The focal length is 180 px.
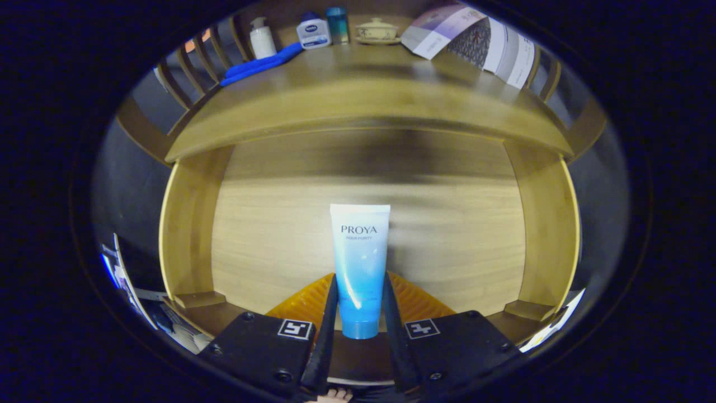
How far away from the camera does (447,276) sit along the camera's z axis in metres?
0.168

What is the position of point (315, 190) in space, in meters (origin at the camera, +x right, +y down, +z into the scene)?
(-0.057, -0.019, 0.210)

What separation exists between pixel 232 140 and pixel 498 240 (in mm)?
317

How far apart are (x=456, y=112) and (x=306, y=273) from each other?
0.232 metres

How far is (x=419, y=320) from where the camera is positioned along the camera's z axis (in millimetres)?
70

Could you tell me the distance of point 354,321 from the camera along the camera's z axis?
0.112m

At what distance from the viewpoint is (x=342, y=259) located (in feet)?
0.395

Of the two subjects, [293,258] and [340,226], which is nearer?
[340,226]

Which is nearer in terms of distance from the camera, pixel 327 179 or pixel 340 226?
pixel 340 226

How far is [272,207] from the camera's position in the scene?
0.680 feet

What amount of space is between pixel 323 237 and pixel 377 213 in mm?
97

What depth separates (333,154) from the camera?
0.224 metres

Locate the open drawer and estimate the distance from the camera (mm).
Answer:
[269, 240], 194 mm

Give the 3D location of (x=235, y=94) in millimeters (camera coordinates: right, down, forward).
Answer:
(-185, -183, 157)

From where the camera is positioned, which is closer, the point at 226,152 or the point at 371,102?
the point at 371,102

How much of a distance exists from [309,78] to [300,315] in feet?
0.789

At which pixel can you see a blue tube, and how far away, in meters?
[359,268], 0.119 meters

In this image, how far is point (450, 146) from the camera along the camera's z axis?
0.219 metres

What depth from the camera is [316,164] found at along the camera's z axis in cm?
22.1

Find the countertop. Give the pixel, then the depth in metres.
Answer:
(363, 83), 0.128 metres
